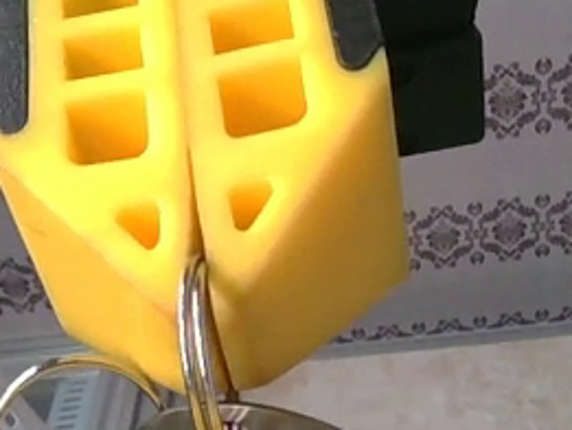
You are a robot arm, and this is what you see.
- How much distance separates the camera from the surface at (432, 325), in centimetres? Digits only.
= 86.7
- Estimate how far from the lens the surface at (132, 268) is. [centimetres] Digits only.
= 9.3
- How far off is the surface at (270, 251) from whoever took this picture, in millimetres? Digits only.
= 92
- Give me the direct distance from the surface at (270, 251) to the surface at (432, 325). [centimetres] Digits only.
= 79.5
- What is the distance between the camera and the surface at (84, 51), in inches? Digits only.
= 4.4
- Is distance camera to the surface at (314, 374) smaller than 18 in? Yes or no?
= no
